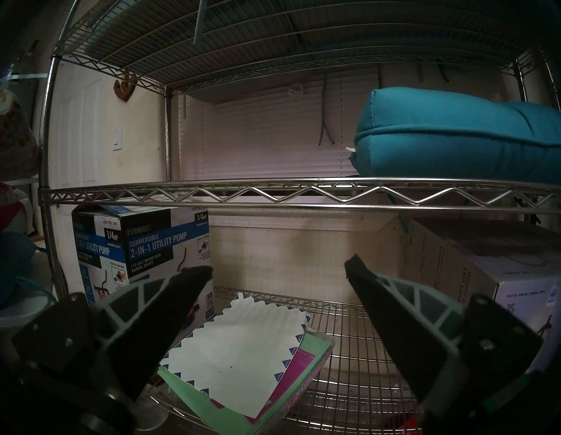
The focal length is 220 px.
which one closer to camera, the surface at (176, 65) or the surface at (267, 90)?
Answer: surface at (176, 65)
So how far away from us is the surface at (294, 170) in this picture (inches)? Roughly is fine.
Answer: 31
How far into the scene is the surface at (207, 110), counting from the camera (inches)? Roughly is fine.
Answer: 34
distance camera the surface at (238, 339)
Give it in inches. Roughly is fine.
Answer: 17
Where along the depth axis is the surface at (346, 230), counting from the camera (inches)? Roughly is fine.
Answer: 27
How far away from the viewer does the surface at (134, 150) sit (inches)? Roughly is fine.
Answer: 36
